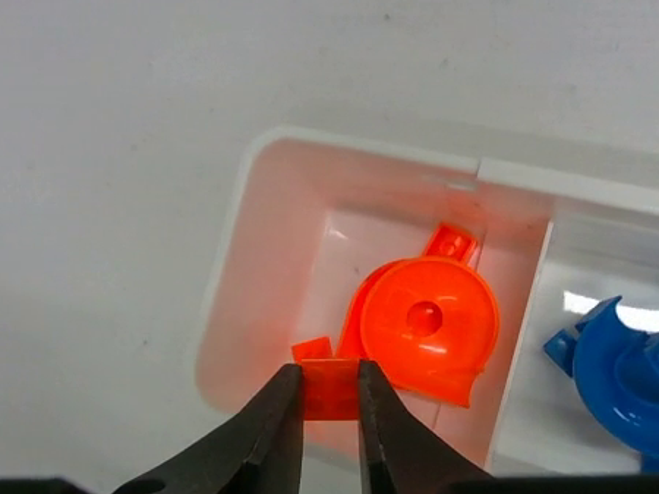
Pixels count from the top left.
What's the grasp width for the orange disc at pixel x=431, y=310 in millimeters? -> 46
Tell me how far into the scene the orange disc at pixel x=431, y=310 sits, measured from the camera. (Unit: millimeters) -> 203
